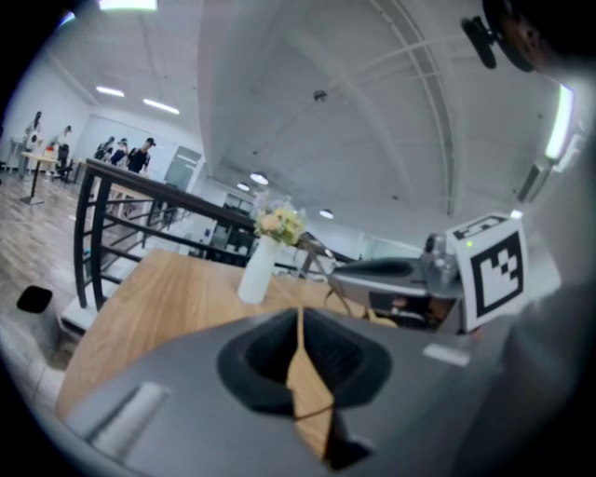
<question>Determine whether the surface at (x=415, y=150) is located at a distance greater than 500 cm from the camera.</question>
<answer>no</answer>
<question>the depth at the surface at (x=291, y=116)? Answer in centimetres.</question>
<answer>around 245.2 cm</answer>
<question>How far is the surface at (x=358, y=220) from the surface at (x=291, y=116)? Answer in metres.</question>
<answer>around 4.608 m</answer>
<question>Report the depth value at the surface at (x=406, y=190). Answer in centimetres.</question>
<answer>around 347.4 cm</answer>
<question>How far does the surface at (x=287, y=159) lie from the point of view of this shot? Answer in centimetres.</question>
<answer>around 405.5 cm</answer>
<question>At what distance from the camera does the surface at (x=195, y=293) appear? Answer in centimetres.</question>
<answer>around 34.8 cm</answer>
